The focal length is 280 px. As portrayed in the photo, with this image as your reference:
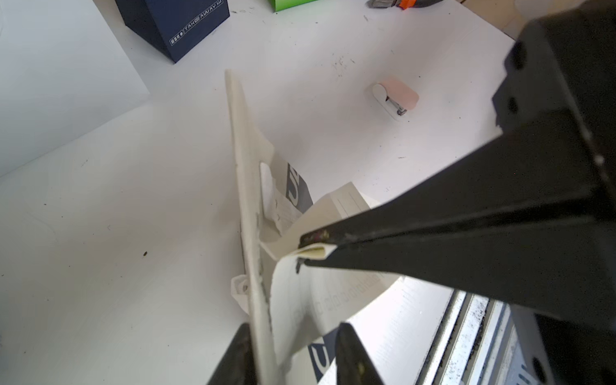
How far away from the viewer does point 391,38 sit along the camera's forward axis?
1.548ft

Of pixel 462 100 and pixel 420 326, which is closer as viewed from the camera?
pixel 420 326

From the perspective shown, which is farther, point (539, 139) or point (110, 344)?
point (110, 344)

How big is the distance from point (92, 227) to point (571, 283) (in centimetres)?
39.3

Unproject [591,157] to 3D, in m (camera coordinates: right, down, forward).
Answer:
(0.066, -0.008, 0.067)

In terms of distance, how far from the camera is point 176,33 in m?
0.356

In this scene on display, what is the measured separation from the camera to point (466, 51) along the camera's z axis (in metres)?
0.495

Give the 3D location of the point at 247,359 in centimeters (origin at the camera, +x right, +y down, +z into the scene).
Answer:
(-1.7, 4.4, 7.9)

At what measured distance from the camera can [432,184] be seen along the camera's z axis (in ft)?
0.290

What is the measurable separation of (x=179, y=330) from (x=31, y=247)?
0.185 m

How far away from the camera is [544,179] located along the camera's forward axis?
0.071 meters

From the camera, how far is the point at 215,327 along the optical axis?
305 mm

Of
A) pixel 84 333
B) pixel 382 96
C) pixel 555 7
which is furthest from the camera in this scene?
pixel 555 7

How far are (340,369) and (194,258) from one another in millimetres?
274

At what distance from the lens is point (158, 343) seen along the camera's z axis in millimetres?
291

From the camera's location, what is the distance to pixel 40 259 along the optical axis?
0.290 metres

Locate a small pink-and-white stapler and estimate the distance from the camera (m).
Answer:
[397,97], 0.426 m

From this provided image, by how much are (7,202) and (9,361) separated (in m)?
0.157
